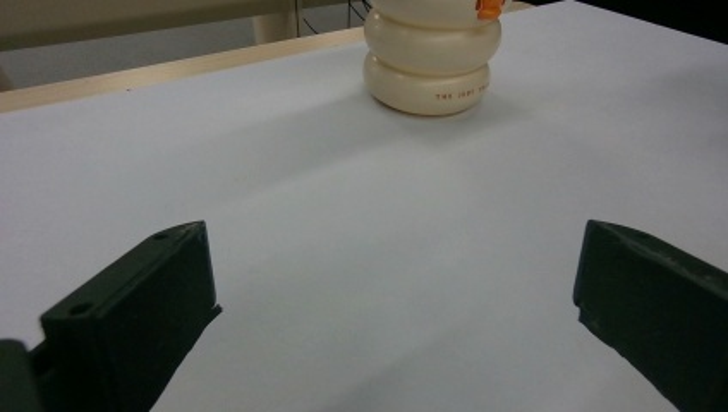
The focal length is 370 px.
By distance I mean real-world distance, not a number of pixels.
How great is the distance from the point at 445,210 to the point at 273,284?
10.5 cm

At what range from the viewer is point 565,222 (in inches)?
8.38

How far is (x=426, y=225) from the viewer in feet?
0.680

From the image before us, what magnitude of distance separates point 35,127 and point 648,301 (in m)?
0.357

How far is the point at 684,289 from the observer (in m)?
0.065

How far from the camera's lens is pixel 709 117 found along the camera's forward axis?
30.6cm

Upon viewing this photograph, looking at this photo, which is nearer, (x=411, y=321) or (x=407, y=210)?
(x=411, y=321)

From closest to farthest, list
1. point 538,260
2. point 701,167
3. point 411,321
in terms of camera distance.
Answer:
point 411,321
point 538,260
point 701,167

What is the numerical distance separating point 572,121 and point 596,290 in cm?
25.8

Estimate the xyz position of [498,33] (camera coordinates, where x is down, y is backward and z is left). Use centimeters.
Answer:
(-12.2, -26.3, -9.7)

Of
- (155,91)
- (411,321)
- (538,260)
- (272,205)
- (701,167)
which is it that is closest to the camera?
(411,321)

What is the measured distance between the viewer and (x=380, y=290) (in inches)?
6.90

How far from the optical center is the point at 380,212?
21.4 cm

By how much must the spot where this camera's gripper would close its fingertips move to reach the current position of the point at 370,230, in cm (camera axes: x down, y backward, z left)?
(0.7, -9.0, 0.6)

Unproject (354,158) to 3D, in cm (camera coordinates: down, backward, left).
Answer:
(-3.1, -25.0, 0.5)

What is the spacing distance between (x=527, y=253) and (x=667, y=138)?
187 mm

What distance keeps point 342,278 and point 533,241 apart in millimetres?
106

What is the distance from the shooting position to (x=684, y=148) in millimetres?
273

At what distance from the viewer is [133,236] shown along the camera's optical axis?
19.4 cm

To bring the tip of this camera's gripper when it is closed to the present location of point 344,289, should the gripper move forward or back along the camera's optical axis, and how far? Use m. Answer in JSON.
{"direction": "forward", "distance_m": 0.063}

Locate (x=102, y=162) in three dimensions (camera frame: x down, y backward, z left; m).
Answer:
(-0.028, -0.238, 0.168)

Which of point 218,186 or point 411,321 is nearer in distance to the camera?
point 411,321

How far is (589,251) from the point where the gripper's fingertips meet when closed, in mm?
50

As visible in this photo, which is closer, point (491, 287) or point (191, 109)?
point (491, 287)

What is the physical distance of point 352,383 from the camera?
144mm

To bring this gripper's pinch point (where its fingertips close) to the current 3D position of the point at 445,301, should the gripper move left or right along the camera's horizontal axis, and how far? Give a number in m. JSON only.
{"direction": "right", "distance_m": 0.028}

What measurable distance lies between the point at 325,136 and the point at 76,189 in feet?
0.514
